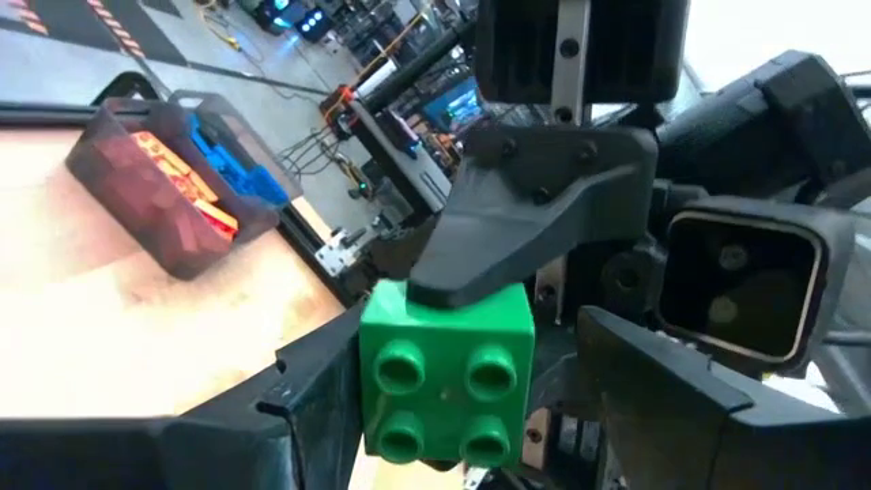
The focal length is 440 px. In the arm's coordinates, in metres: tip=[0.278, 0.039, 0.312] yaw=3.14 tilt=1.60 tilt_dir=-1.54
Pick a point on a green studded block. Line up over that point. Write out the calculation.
Green studded block: at (445, 358)
Going straight down, the gripper lands at: (479, 327)
Error right in the image ≈ -0.011 m
Error up in the image ≈ -0.025 m
Image right, in the arm's axes = (cos(yaw), sin(yaw)) = (cos(3.14), sin(3.14)) = (-1.000, 0.002)
Image up, in the arm's axes = (-sin(yaw), cos(yaw)) = (-0.002, -1.000)
Move = error right * image right + error up * image up = -0.011 * (-1.000, 0.002) + (-0.025) * (-0.002, -1.000) = (0.011, 0.025) m
Target = tip + move = (0.278, 0.039) + (0.011, 0.025) = (0.289, 0.064) m
Distance to move = sqrt(0.011^2 + 0.025^2) = 0.027 m
Lined up already (within 0.02 m)? 0.027 >= 0.02, so no
